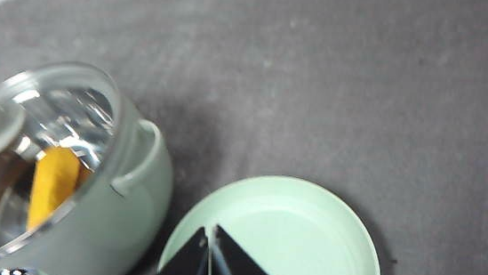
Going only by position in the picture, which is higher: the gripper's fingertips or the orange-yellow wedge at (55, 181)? The orange-yellow wedge at (55, 181)
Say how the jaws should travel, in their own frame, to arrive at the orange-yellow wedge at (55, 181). Left 16.5 centimeters, down 10.6 centimeters and forward 27.7 centimeters
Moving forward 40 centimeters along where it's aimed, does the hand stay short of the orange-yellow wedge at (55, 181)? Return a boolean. False
